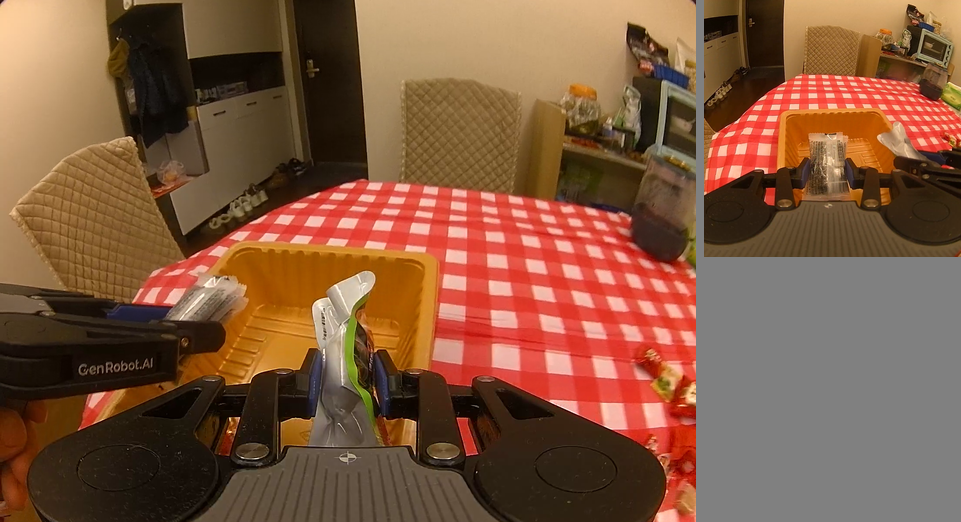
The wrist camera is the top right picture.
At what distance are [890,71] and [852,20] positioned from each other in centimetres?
67.5

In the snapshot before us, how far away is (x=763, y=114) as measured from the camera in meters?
0.37

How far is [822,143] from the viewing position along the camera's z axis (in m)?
0.16

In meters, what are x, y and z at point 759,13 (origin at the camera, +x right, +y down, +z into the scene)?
(-1.424, -2.253, 1.951)

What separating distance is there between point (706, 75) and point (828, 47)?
1784mm

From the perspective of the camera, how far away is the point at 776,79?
228.9 centimetres

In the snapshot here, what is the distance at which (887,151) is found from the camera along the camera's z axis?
0.897 feet

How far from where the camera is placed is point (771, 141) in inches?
11.76

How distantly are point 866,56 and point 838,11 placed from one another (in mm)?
504

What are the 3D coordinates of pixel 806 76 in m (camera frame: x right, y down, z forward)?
(-0.109, -0.217, 0.586)

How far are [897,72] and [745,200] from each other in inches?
66.41

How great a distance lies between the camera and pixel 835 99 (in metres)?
0.46

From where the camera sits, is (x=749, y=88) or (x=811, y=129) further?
(x=749, y=88)

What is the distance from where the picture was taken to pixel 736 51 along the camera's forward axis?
2091 mm

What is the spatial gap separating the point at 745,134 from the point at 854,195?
27.1cm

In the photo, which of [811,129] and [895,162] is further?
[811,129]

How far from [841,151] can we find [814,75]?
20.26 inches

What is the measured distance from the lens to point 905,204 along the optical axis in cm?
5.5

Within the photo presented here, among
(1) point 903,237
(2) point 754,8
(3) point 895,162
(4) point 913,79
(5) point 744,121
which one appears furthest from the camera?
(2) point 754,8

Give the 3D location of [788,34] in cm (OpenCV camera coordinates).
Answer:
(-40.2, -86.4, 111.5)

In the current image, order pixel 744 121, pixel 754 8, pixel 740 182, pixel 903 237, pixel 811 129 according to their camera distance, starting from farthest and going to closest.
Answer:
pixel 754 8, pixel 744 121, pixel 811 129, pixel 740 182, pixel 903 237

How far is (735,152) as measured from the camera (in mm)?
265

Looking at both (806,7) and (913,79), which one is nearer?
(806,7)
